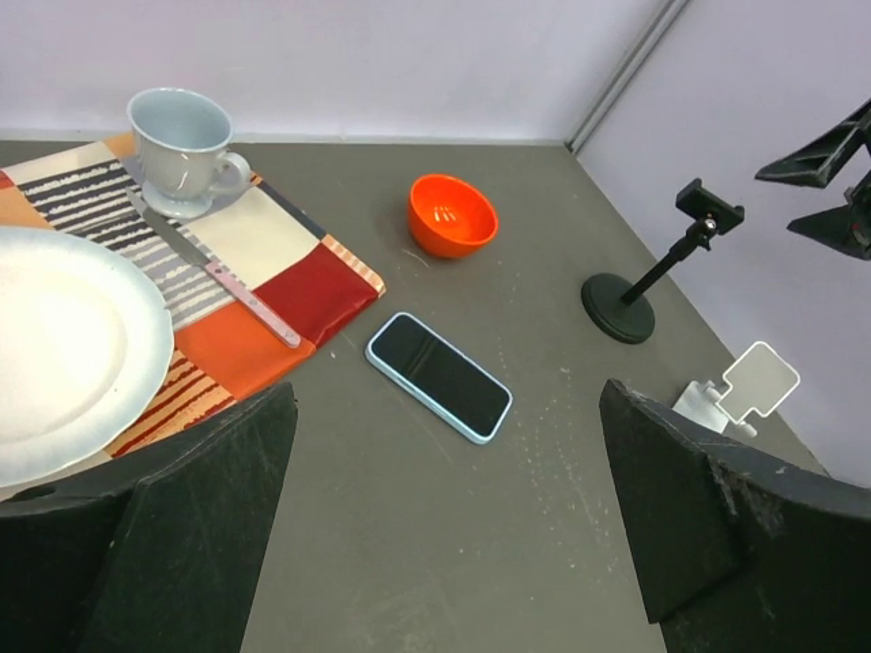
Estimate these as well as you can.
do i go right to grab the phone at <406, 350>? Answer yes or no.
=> No.
